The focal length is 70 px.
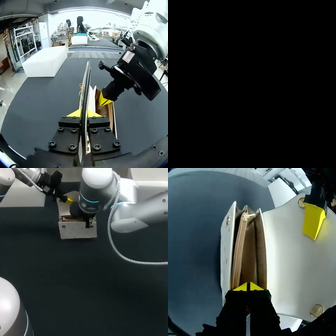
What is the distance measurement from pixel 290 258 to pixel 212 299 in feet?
0.734

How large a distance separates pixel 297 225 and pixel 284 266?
0.209 ft

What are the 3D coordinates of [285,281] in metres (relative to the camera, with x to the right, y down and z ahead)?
(0.053, 0.044, 0.100)

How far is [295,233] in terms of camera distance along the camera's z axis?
91 mm

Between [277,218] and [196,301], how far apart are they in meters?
0.286

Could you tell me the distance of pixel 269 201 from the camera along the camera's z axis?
375 millimetres

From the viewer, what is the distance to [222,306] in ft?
0.568

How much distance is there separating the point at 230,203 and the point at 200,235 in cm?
16.3

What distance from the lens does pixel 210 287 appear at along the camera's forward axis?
166 mm

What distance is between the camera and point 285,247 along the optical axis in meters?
0.104

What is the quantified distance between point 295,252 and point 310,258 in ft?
0.080

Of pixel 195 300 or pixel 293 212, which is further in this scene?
pixel 195 300

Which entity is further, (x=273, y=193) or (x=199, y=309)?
(x=273, y=193)

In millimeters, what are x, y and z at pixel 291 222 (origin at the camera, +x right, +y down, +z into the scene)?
(60, -45, 95)

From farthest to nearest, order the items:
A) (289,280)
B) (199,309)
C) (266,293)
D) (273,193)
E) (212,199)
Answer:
1. (273,193)
2. (212,199)
3. (199,309)
4. (289,280)
5. (266,293)

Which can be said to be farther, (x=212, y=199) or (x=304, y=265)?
(x=212, y=199)

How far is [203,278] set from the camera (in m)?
0.159

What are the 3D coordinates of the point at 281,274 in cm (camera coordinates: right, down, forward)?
(4.7, 3.5, 10.7)

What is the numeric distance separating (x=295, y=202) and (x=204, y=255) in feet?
0.772

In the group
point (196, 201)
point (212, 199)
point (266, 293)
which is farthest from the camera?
point (212, 199)

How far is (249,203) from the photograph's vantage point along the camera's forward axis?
28.3 centimetres

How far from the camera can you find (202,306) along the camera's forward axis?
13.7 centimetres

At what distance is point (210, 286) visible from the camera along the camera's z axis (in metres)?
0.168
